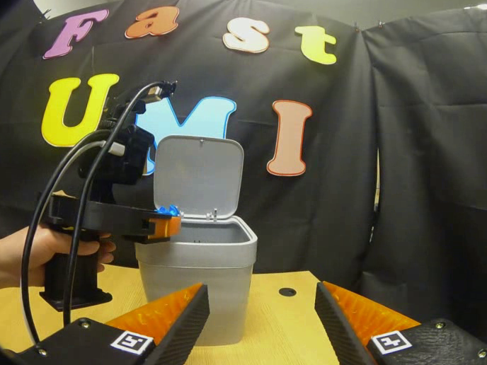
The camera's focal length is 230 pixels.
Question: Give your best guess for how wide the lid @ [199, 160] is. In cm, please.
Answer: About 18.9 cm, judging by the image.

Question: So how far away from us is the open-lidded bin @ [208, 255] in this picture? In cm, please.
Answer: 30.6 cm from the camera.

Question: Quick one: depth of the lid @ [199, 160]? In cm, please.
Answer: The depth is 45.8 cm.

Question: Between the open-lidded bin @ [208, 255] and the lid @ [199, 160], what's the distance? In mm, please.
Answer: 242 mm

